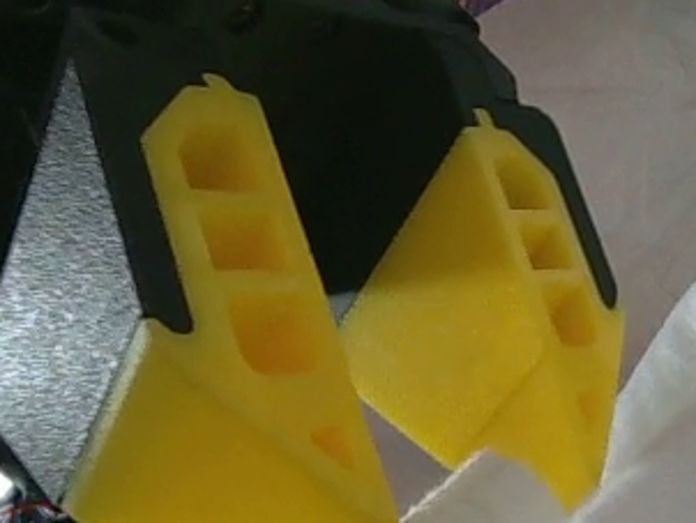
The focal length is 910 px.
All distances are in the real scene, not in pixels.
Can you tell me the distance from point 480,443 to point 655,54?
16.98 inches

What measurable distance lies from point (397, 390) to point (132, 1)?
7.7cm

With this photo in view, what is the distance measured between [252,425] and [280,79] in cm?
7.1

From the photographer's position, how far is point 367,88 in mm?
162

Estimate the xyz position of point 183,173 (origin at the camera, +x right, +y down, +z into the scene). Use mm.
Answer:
(-20, -10, 109)

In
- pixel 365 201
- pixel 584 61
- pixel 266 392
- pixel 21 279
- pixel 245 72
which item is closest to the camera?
pixel 266 392

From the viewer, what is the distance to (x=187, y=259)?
4.05 inches

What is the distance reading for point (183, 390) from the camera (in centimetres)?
9.8

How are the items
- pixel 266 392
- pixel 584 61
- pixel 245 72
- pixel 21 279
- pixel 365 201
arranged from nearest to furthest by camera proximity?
pixel 266 392, pixel 21 279, pixel 245 72, pixel 365 201, pixel 584 61

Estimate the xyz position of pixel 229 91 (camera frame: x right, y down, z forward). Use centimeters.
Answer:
(-1.6, -2.3, 12.3)

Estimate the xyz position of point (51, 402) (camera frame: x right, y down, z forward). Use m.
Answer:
(-0.038, 0.018, 0.115)

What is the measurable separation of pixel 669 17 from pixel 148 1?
0.472 meters

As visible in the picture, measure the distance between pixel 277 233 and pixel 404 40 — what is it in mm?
59

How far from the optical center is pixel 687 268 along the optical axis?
396 millimetres

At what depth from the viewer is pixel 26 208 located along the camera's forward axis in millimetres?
121

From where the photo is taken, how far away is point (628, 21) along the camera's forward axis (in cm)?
55.6

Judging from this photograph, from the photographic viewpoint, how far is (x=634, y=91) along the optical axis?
0.506 metres

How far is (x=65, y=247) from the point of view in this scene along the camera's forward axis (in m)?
0.111

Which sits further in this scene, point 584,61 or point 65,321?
point 584,61

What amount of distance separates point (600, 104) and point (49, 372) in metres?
0.447

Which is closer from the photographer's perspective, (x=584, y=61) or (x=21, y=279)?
(x=21, y=279)

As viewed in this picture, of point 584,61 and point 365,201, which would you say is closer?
point 365,201

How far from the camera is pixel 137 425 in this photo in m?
0.101
